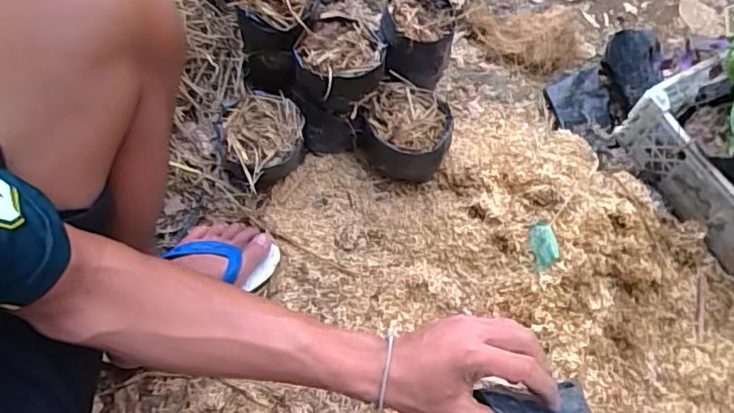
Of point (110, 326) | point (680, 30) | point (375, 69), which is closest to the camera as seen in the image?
point (110, 326)

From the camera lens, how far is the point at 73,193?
43.2 cm

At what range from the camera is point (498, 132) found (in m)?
0.879

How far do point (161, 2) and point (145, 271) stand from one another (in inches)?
7.88

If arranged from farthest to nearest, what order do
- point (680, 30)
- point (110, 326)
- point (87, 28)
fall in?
1. point (680, 30)
2. point (110, 326)
3. point (87, 28)

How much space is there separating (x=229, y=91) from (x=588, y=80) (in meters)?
0.568

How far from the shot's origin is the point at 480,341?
43.4 cm

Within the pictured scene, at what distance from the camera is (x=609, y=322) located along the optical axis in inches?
28.97

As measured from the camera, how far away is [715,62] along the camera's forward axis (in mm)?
829

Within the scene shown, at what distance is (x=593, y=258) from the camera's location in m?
0.732

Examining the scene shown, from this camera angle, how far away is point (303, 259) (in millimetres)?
783

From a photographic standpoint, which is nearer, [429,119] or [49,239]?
[49,239]

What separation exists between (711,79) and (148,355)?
0.884m

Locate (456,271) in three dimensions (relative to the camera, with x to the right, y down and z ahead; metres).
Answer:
(0.120, 0.087, 0.764)

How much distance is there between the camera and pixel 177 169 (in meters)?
0.794

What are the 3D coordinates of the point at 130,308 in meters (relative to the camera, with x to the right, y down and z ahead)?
(-0.179, 0.077, 0.431)

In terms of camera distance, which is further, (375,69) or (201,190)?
(201,190)

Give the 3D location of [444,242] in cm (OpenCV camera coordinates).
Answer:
(10.6, 4.9, 78.0)

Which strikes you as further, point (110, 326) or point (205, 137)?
point (205, 137)

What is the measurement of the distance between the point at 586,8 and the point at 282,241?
703 millimetres

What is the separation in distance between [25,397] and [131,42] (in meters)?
0.304

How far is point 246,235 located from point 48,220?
0.391 m

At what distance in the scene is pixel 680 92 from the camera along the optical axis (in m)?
0.897
